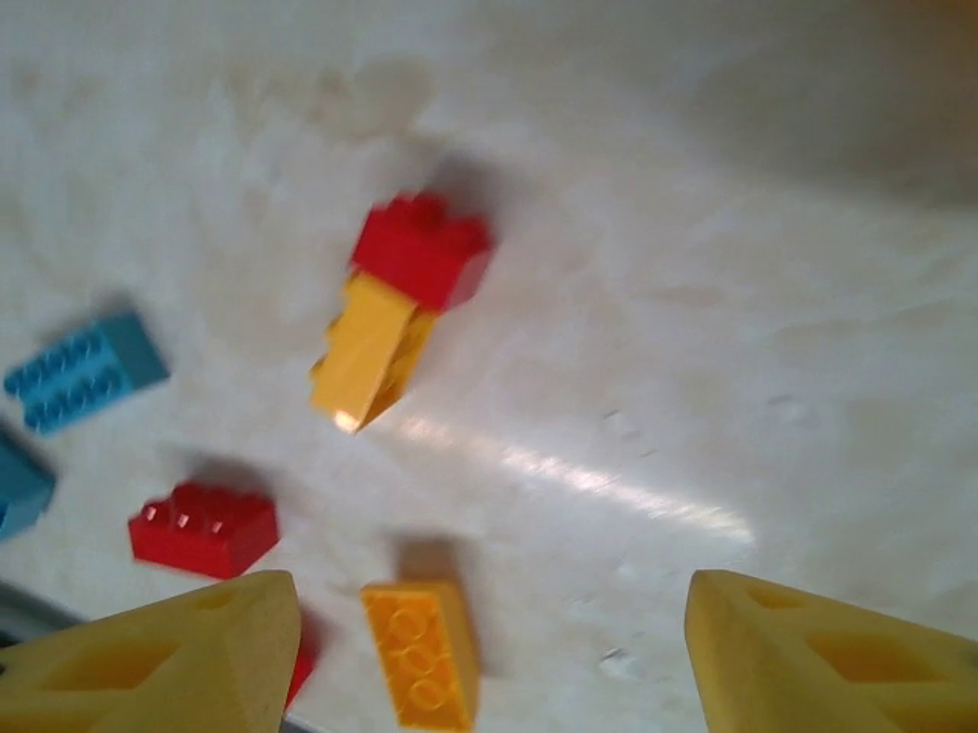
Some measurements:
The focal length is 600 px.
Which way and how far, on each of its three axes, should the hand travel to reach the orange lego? Travel 2.5 centimetres left, 11.8 centimetres down and 8.8 centimetres forward.
